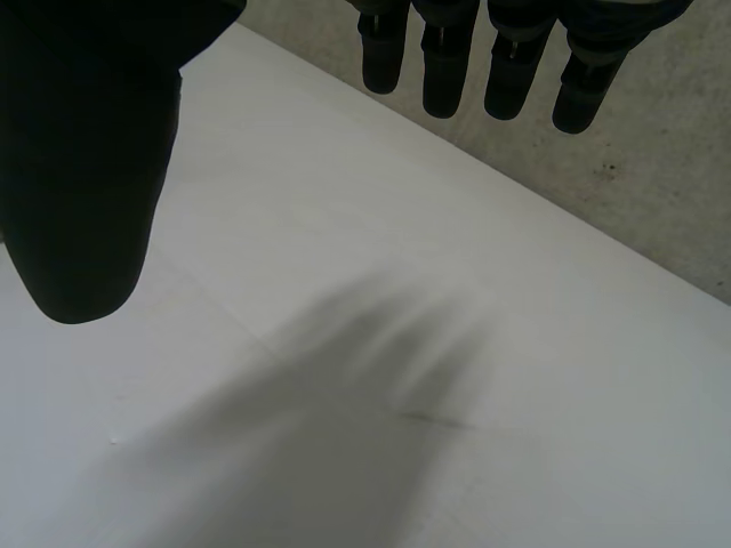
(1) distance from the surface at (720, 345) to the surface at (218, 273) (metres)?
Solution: 0.475
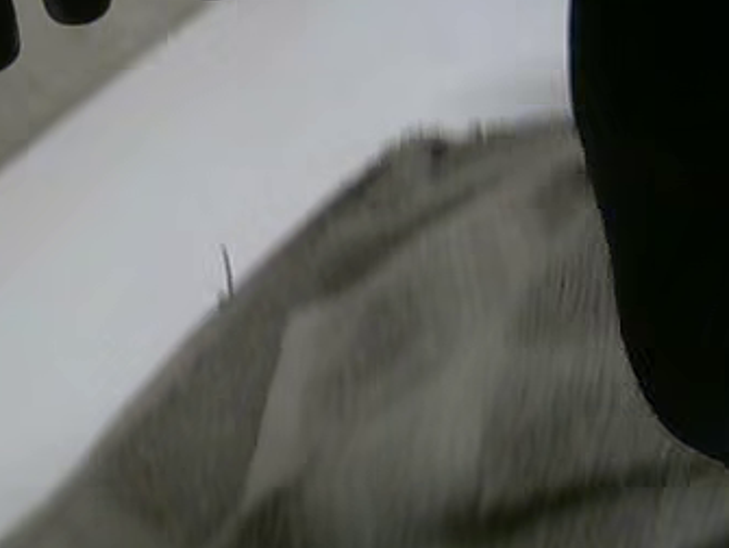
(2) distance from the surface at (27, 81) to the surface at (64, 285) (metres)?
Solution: 0.303
